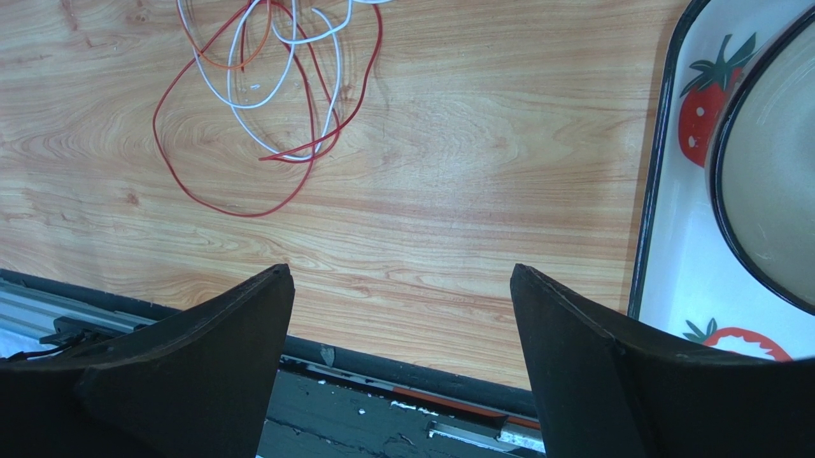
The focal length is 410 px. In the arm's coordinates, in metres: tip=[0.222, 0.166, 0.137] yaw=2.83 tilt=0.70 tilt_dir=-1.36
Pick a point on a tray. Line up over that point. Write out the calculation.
Tray: at (660, 143)
Going straight down, the gripper lands at: (481, 202)
Error right in the image ≈ 0.091 m
Error up in the image ≈ 0.040 m
Image right, in the arm's axes = (cos(yaw), sin(yaw)) = (cos(2.83), sin(2.83)) = (-0.952, 0.307)
Image up, in the arm's axes = (-sin(yaw), cos(yaw)) = (-0.307, -0.952)
Move = error right × image right + error up × image up = 0.091 × (-0.952, 0.307) + 0.040 × (-0.307, -0.952) = (-0.099, -0.010) m
Goal = tip + move = (0.222, 0.166) + (-0.099, -0.010) = (0.123, 0.156) m
Distance to move = √((-0.099)² + (-0.010)²) = 0.100 m
Already lined up (within 0.02 m)? 0.100 ≥ 0.02, so no
